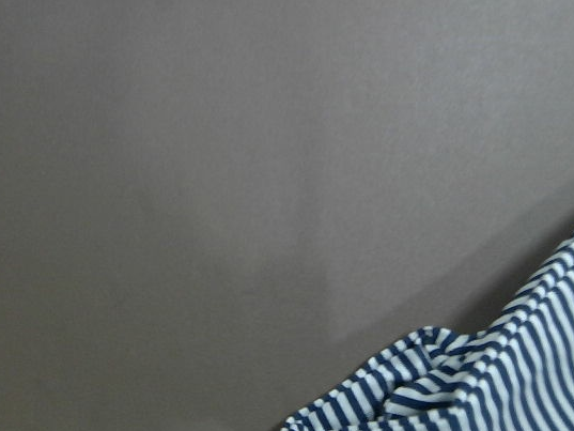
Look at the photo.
Q1. how far away is the surface at column 369, row 393 from the camera in this shot
Roughly is fine.
A1. 18 cm

Q2. The surface at column 129, row 196 or the surface at column 553, row 3, farther from camera?
A2. the surface at column 553, row 3

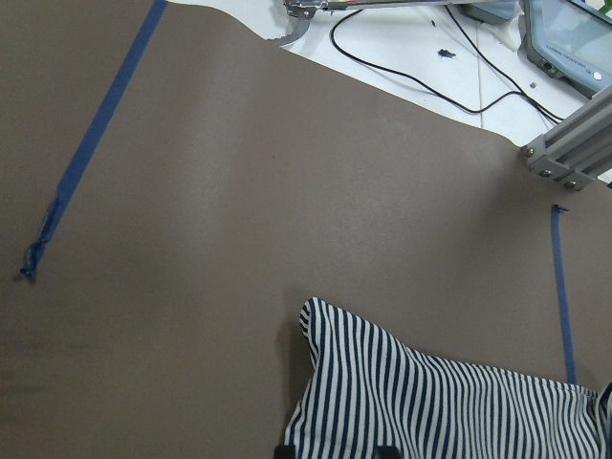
Q3. how far away is the surface at column 263, row 147 from the camera in this shot
Roughly is fine.
A3. 34 cm

Q4. The surface at column 486, row 281 or the surface at column 376, row 442, farther from camera?
A4. the surface at column 486, row 281

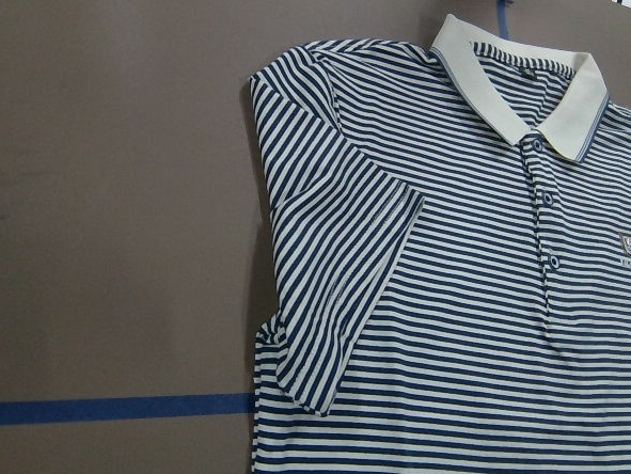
Q5. how far away is the surface at column 340, row 95 from the camera in this shot
Roughly is fine.
A5. 35 cm

Q6. The surface at column 43, row 241 or the surface at column 513, row 438, farther from camera?
A6. the surface at column 513, row 438

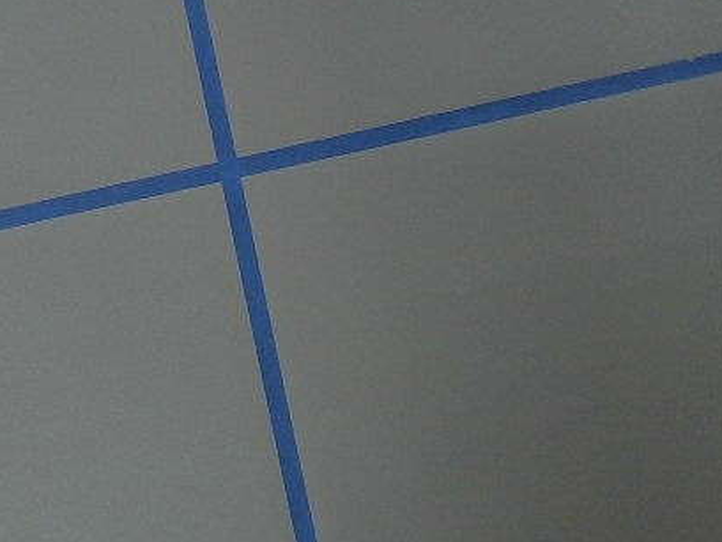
Q7. how far away is the surface at column 460, row 286 from the camera in this shot
Roughly is fine.
A7. 42 cm

